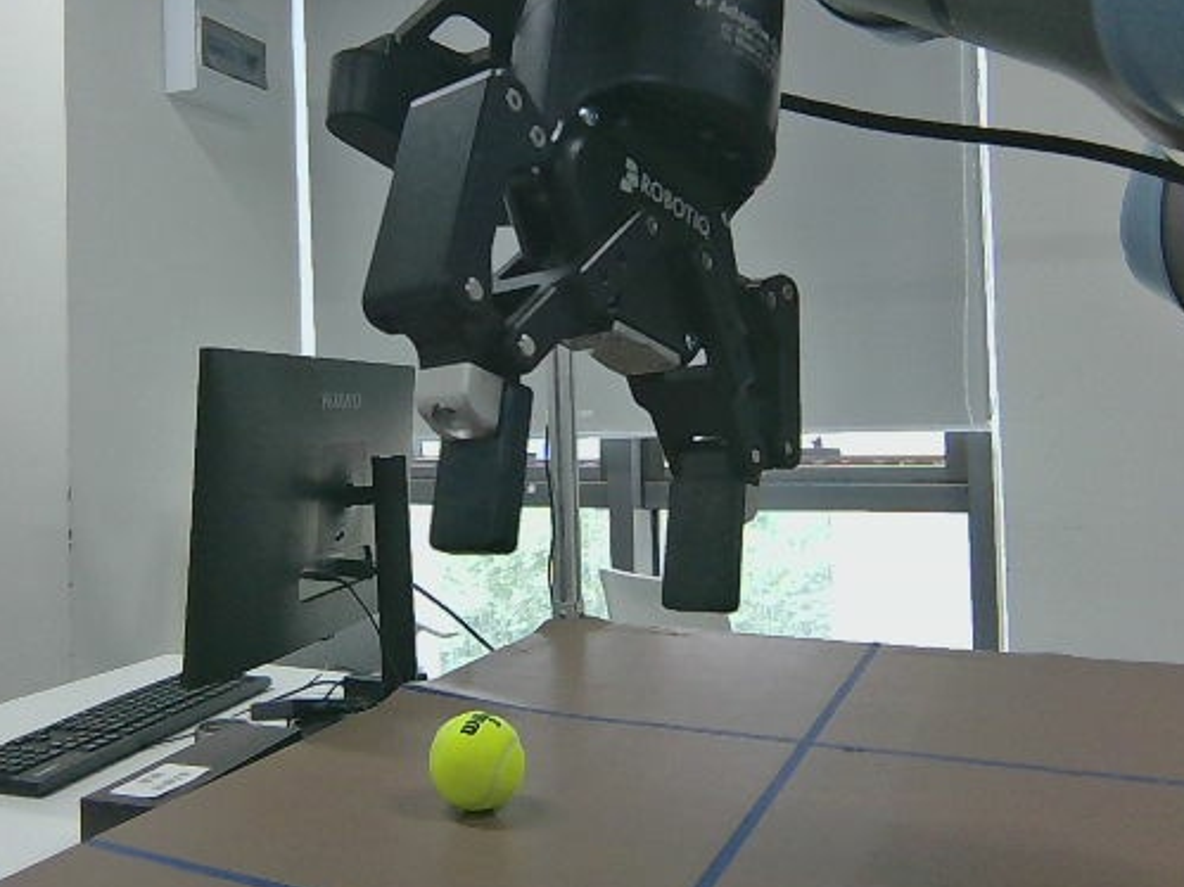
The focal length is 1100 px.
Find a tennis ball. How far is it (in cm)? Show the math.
Position in the image: (478, 750)
Endpoints: (476, 712), (476, 812)
Apparent size = 812 - 712 = 100 px
Actual size ≈ 6.6 cm
Depth = focal length · actual size / apparent size = 1100 · 6.6 / 100 = 72.6 cm
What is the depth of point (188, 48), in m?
2.604
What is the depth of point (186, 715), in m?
1.347
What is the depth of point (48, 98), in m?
2.347
